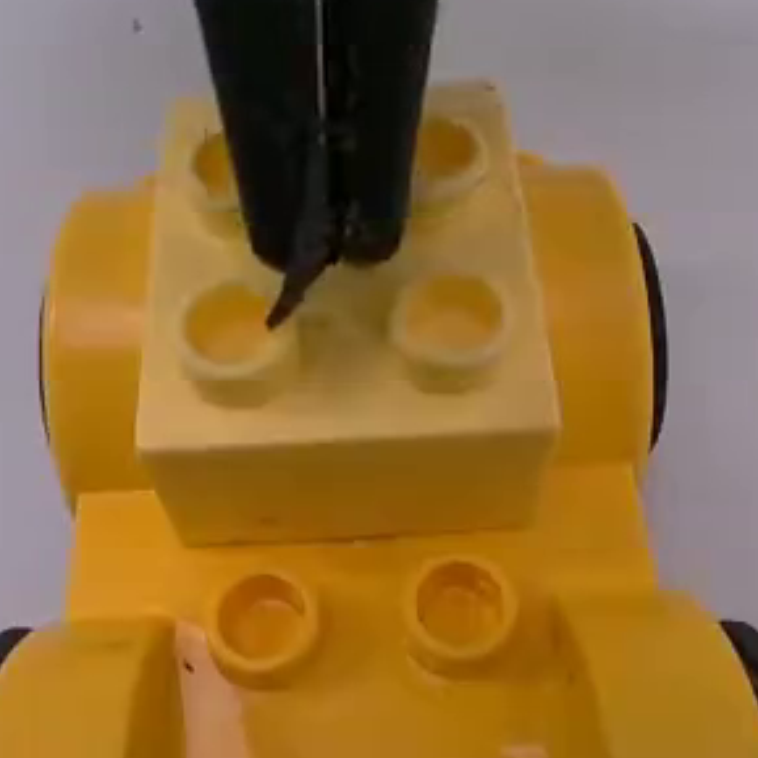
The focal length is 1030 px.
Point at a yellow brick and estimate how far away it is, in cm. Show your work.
Pixel: (436, 439)
Edge pixels: (146, 326), (541, 302)
Size in the image = √((541 − 146)² + (326 − 302)²) = 396 px
Physical size ≈ 3.1 cm
Distance from the camera = focal length × physical size / size in the image = 1030 × 3.1 / 396 = 8.1 cm
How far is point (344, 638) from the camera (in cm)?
8.5
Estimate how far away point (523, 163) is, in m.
0.104
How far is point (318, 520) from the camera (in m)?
0.087
